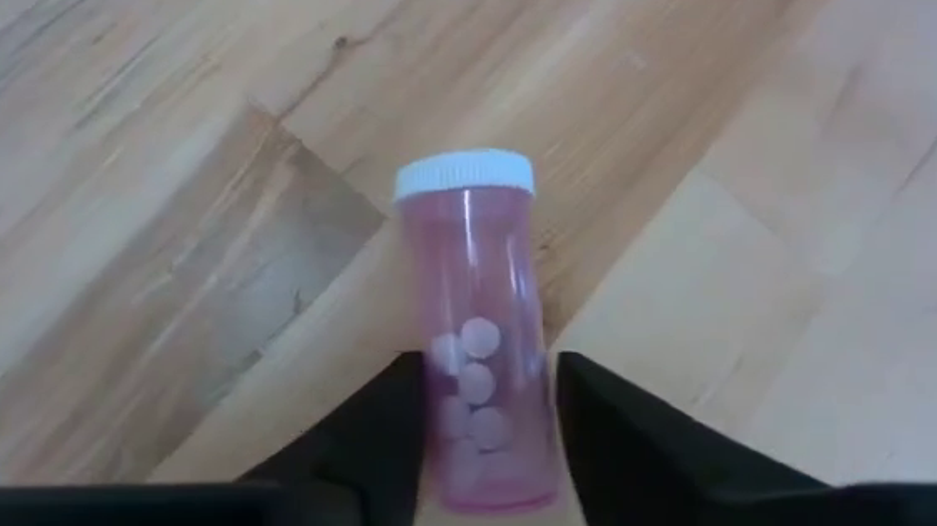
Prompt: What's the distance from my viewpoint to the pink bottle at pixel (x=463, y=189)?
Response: 9.9cm

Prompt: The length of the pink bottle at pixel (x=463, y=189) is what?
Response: 6.6cm

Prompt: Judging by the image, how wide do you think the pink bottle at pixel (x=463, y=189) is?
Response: 2.2cm

